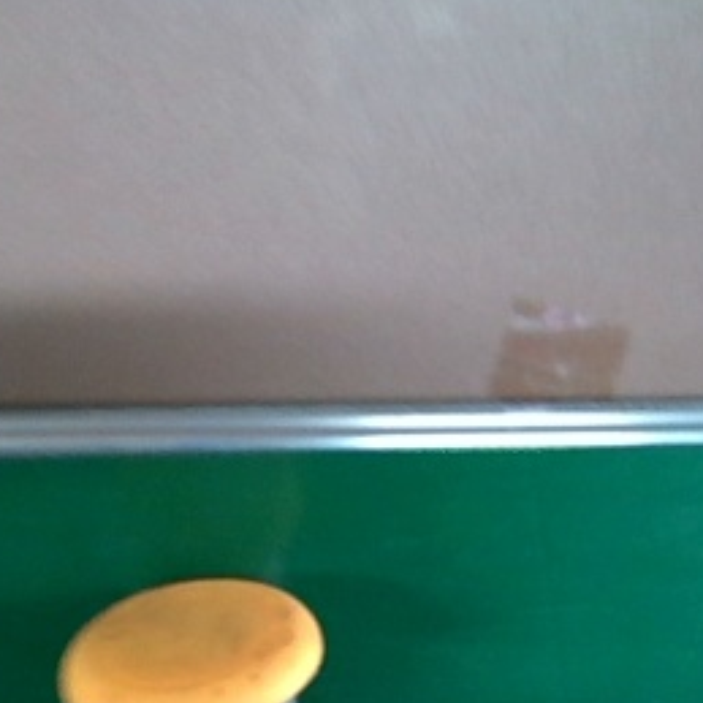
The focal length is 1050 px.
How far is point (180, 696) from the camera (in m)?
0.158
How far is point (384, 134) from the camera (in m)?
0.228
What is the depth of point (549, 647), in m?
0.185
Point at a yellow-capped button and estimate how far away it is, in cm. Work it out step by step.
Position in the image: (183, 666)
Edge pixels: (61, 665), (318, 665)
Apparent size = 318 - 61 = 257 px
Physical size ≈ 4.1 cm
Distance = focal length · physical size / apparent size = 1050 · 4.1 / 257 = 16.8 cm
